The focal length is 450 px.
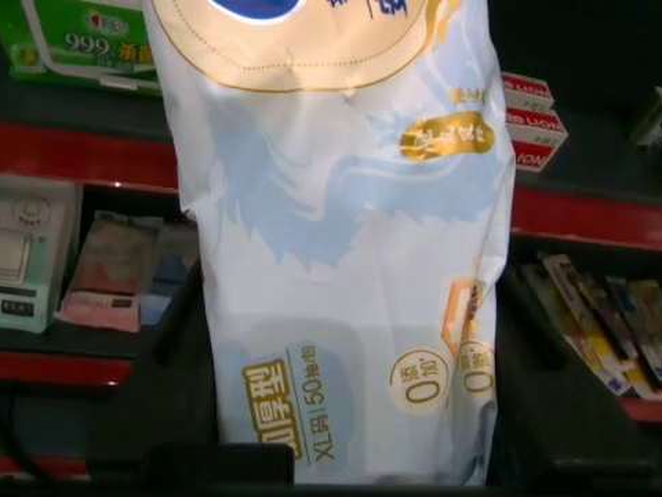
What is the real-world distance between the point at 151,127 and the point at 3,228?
1.443 ft

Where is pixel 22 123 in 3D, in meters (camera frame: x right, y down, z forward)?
(-0.232, -0.094, 0.325)

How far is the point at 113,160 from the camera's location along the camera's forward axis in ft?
1.109

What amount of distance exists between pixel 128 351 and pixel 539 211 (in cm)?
56.9

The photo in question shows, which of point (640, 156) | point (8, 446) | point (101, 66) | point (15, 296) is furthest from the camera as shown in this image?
point (8, 446)

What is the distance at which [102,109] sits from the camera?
0.348 meters

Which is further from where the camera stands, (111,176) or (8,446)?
(8,446)

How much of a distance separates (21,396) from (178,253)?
1.740 feet

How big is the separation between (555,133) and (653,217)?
0.408 feet

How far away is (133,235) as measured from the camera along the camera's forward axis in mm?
741

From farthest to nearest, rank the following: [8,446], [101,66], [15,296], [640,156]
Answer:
[8,446]
[15,296]
[640,156]
[101,66]

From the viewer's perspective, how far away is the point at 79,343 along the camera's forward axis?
25.38 inches

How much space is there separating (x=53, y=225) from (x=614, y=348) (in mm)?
936

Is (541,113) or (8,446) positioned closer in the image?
(541,113)

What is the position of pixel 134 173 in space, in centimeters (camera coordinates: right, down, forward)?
(-15.4, -5.8, 34.3)

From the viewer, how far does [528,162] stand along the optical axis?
0.404m

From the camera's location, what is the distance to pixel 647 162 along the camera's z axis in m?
0.463

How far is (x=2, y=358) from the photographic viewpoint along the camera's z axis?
62.5 centimetres

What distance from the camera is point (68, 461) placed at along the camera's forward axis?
85.9 centimetres

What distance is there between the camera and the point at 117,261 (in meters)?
0.704

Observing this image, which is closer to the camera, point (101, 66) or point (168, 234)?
point (101, 66)

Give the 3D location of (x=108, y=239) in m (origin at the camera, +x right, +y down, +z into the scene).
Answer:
(-0.371, -0.015, 0.726)

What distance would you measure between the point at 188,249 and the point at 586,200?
0.568 metres
